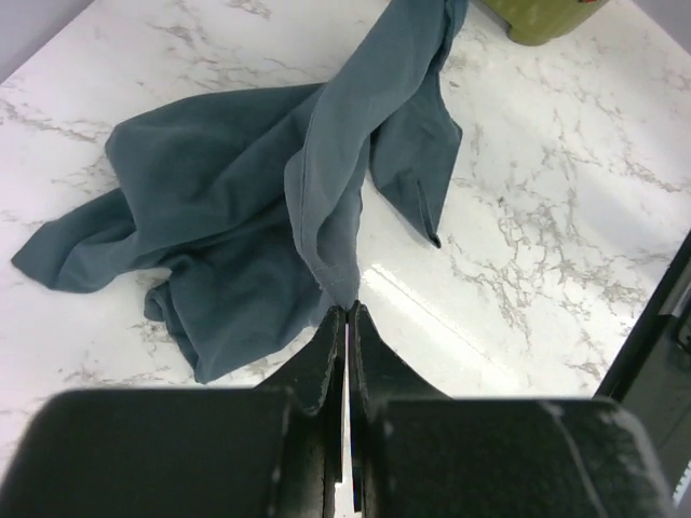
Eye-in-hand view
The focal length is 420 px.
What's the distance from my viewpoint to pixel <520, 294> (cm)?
~49.1 cm.

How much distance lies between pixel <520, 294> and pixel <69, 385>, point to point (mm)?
~479 mm.

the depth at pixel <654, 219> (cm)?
~53.7 cm.

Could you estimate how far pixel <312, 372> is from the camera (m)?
~0.088 m.

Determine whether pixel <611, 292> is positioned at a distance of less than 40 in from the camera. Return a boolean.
True

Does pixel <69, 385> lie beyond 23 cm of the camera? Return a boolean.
True

